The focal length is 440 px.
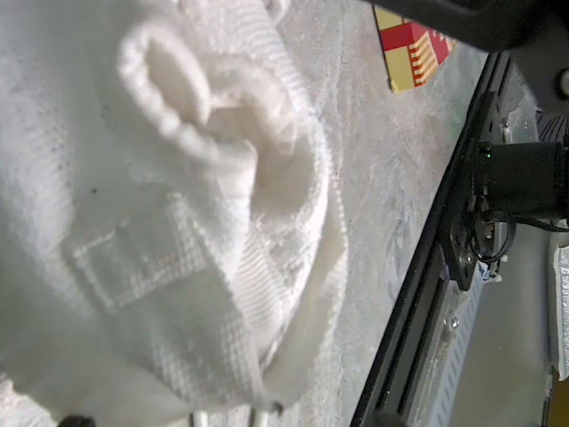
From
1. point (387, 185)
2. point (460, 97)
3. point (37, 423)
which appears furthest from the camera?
point (460, 97)

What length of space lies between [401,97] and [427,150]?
0.056 metres

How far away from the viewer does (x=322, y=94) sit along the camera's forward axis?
236mm

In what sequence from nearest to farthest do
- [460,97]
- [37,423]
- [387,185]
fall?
[37,423] → [387,185] → [460,97]

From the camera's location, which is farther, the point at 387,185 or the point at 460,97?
the point at 460,97

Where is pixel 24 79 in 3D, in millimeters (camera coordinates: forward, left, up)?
(71, 45, 22)

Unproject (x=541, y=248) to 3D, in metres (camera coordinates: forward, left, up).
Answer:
(0.742, -0.388, -0.048)

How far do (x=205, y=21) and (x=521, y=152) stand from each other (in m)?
0.387

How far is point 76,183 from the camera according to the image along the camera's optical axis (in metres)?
0.074

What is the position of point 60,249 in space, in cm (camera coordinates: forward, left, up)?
(7.3, 3.9, -0.6)

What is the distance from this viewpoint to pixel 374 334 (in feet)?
0.941

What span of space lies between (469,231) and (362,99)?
183mm

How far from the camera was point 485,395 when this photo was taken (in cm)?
48.5

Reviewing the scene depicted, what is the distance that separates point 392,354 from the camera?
306 mm

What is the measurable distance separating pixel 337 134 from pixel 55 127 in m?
0.190

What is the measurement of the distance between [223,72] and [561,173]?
384 mm

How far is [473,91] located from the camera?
18.08 inches

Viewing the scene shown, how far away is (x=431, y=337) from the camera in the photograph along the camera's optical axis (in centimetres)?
36.0

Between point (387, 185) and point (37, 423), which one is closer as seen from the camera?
point (37, 423)

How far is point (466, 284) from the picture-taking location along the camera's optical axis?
40.0 centimetres

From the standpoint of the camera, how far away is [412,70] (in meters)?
0.293

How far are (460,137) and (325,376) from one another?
0.904 feet
